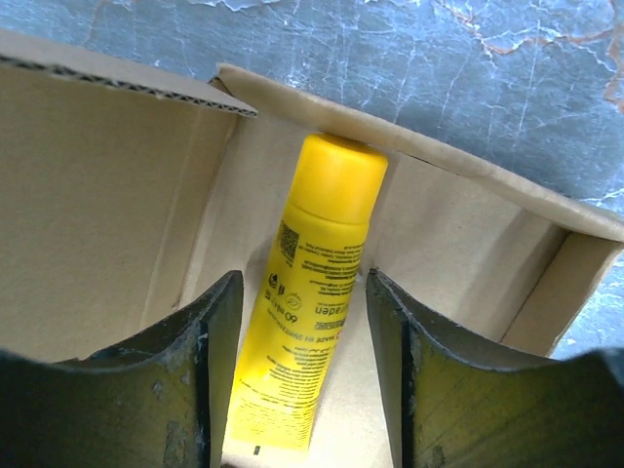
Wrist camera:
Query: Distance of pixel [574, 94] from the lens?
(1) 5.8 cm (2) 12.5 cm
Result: 2
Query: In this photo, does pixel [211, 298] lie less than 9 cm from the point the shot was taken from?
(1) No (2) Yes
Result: 1
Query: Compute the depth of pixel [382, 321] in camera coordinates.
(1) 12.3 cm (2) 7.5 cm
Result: 1
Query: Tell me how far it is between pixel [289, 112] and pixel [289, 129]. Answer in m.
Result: 0.010 m
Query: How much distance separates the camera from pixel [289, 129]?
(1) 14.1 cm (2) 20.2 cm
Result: 1
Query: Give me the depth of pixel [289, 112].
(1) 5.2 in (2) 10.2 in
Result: 1
